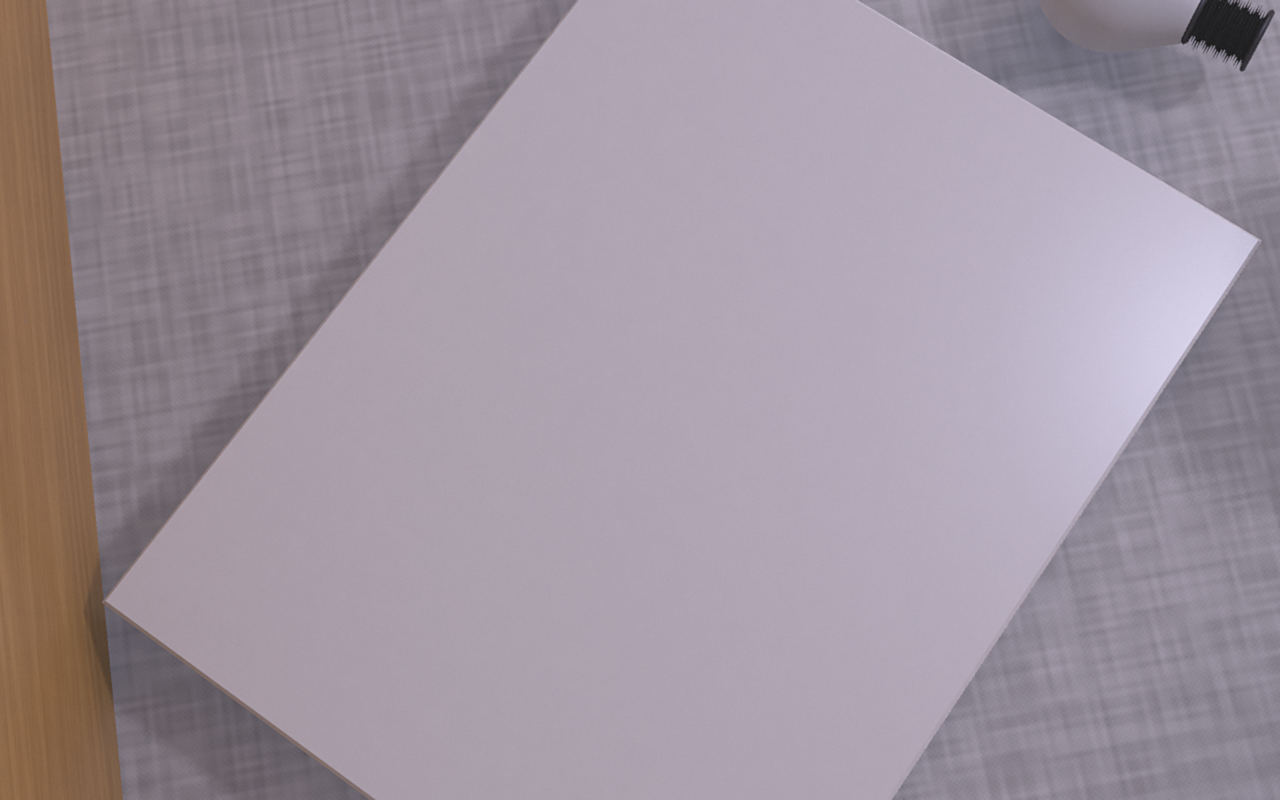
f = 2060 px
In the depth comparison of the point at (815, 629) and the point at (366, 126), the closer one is the point at (815, 629).
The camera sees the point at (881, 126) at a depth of 49.5 centimetres.
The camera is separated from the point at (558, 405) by 47.7 centimetres.
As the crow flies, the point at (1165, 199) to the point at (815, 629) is 13.3 centimetres.
